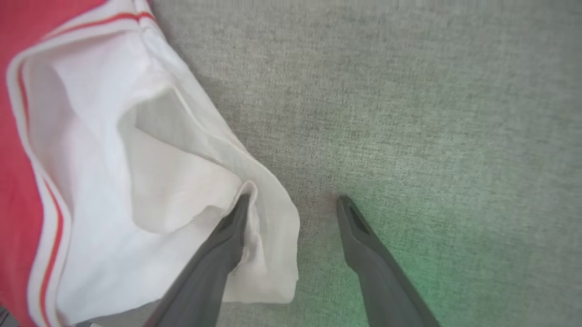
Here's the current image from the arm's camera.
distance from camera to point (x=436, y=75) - 84 mm
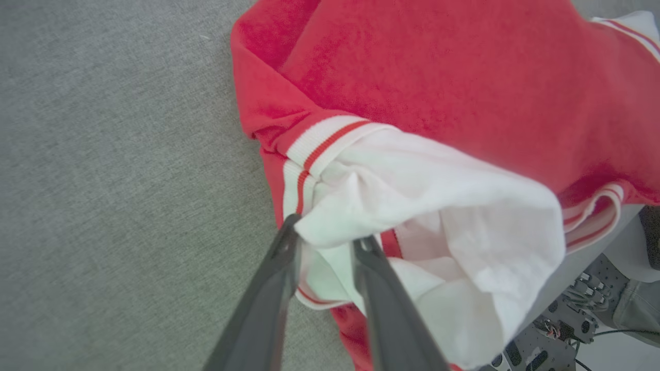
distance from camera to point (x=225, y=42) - 139 mm
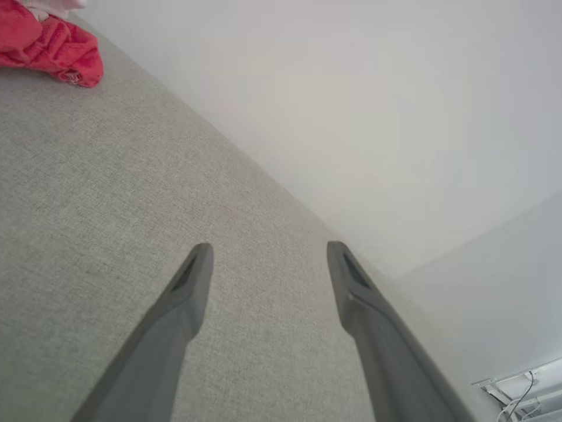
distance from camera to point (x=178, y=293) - 78 mm
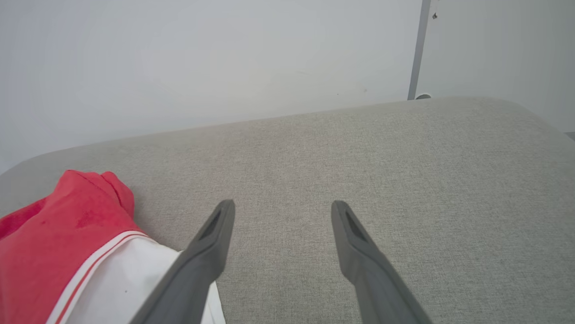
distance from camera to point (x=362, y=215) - 253 mm
